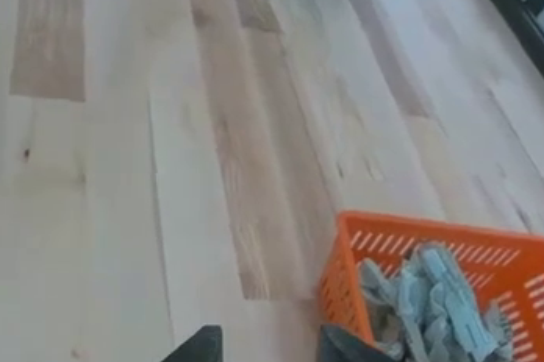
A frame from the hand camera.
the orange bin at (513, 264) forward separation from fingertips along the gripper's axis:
0.201 metres
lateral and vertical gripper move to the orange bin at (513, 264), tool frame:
Right: 0.172 metres, down: 0.060 metres
